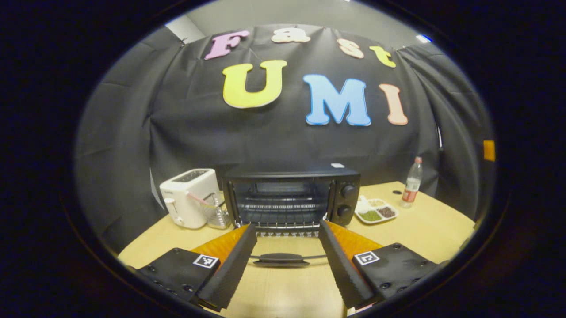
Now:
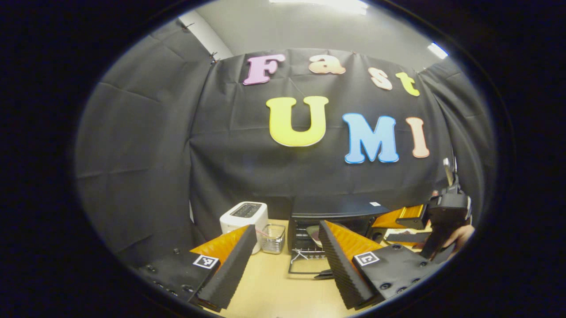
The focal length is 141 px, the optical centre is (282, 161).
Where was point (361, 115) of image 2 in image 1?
[324, 76]
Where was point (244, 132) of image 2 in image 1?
[198, 101]
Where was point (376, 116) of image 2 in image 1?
[343, 79]
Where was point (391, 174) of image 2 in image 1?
[363, 139]
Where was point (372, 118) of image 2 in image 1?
[337, 80]
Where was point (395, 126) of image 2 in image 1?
[365, 90]
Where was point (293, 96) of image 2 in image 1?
[250, 62]
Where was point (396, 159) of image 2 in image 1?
[368, 122]
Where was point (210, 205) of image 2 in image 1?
hidden
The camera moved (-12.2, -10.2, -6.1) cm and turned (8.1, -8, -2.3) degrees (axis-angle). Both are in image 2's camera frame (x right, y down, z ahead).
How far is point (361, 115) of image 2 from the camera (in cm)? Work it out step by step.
Same point in image 1: (324, 76)
Lens distortion: too large to triangulate
Depth by eye ≈ 65.3 cm
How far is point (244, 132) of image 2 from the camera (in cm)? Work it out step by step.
Same point in image 1: (198, 101)
Lens distortion: too large to triangulate
Depth by eye ≈ 72.7 cm
